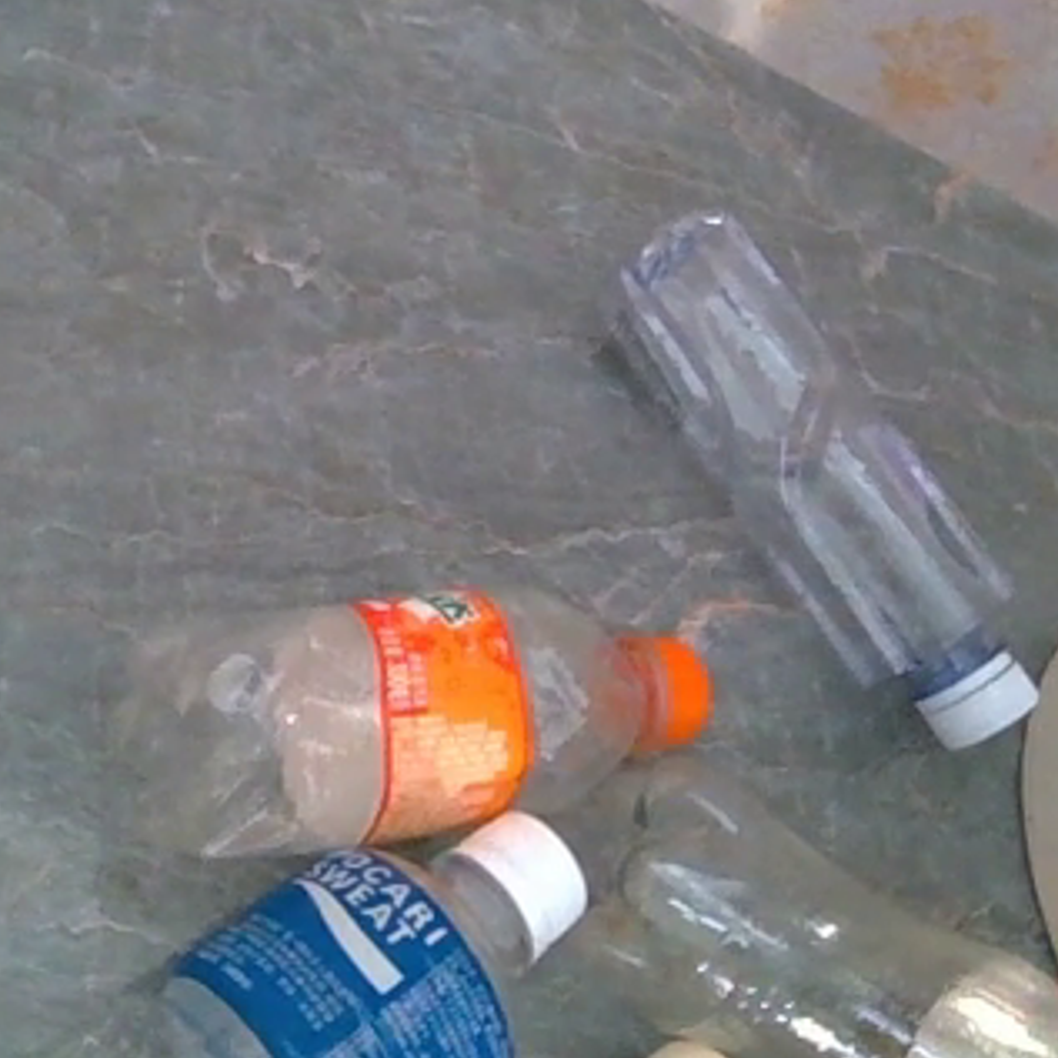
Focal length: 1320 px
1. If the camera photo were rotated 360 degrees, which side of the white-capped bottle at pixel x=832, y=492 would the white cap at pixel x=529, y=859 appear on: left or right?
left
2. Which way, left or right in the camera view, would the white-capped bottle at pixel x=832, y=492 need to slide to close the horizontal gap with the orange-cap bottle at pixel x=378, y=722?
left
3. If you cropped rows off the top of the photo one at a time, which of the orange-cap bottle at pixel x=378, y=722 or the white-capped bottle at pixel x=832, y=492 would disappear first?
the white-capped bottle
